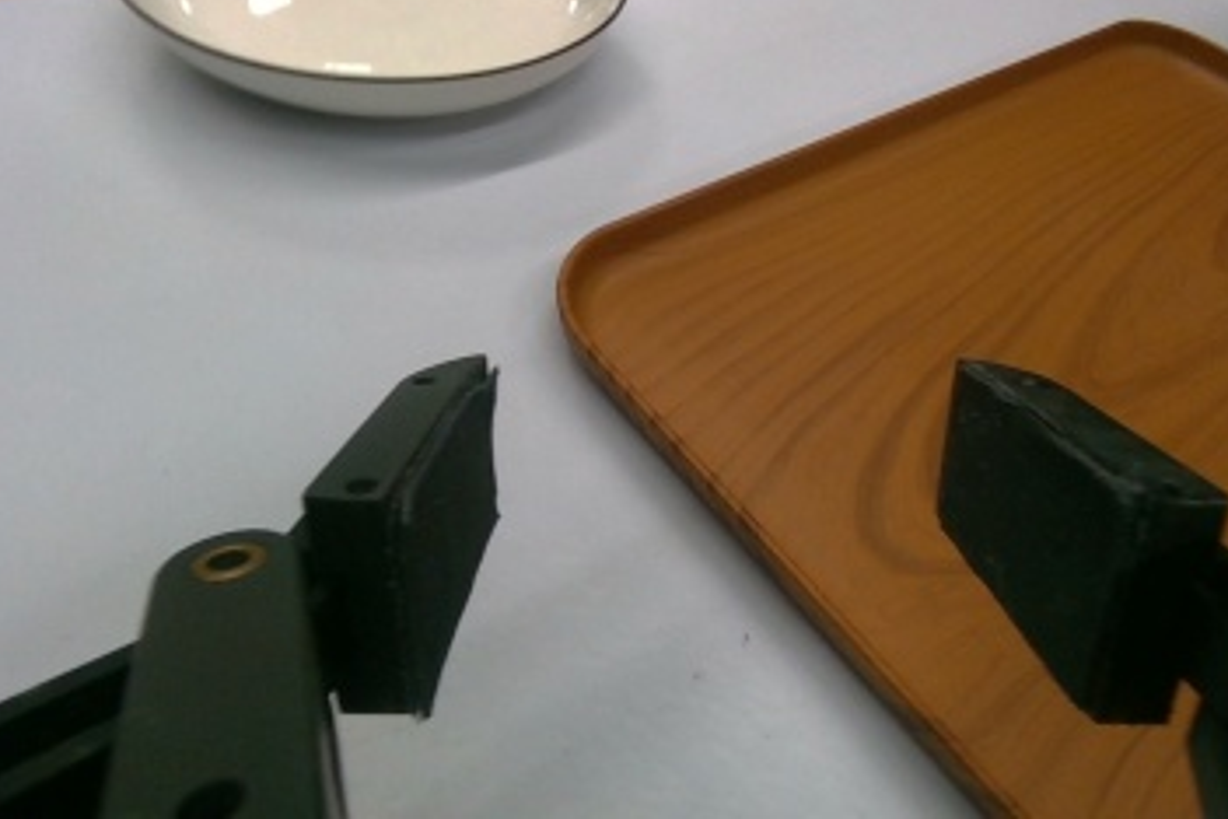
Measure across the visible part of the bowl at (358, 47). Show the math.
Actual size: about 12.9 cm
Edges: (173, 47), (593, 47)
Apparent size = 593 - 173 = 420 px
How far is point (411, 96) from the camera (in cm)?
23.3
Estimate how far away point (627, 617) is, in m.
0.17
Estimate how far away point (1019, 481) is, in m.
0.09
